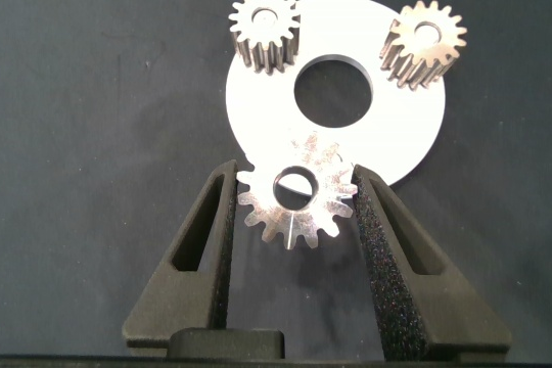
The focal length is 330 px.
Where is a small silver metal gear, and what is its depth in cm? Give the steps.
Pixel: (311, 162)
Opposite edges: (248, 225), (351, 167)
Apparent size = sqrt((351 - 248)^2 + (225 - 167)^2) = 118 px
Actual size ≈ 4.0 cm
Distance from the camera = focal length * actual size / apparent size = 330 * 4.0 / 118 = 11.2 cm
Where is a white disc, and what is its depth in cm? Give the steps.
Pixel: (385, 141)
Opposite edges: (232, 63), (444, 104)
Apparent size = sqrt((444 - 232)^2 + (104 - 63)^2) = 216 px
Actual size ≈ 13.7 cm
Distance from the camera = focal length * actual size / apparent size = 330 * 13.7 / 216 = 20.9 cm
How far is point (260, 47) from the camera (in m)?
0.192
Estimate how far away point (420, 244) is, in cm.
8.7
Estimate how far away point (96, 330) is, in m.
0.201
